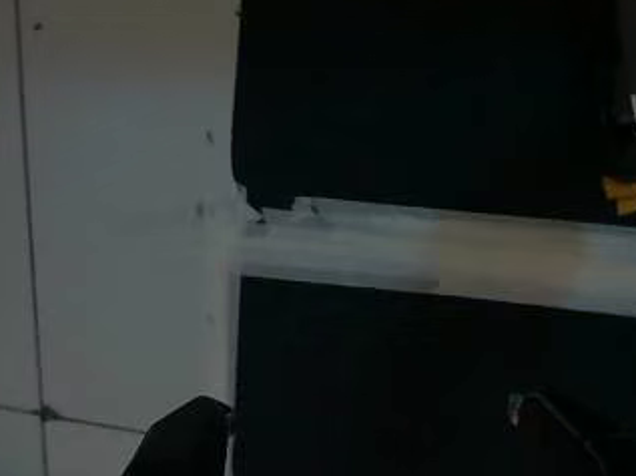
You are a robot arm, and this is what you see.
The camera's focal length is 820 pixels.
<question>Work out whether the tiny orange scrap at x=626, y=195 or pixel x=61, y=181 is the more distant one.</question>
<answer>Pixel x=61, y=181, it's more distant.</answer>
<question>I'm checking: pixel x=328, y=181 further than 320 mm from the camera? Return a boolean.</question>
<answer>True</answer>
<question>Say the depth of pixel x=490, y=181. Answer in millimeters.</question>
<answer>Roughly 625 mm.</answer>
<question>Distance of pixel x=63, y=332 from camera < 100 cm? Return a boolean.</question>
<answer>True</answer>
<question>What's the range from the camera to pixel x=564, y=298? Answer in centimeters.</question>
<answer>The depth is 64.3 cm.</answer>
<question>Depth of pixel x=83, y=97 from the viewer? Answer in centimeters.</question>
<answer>Approximately 68.2 cm.</answer>
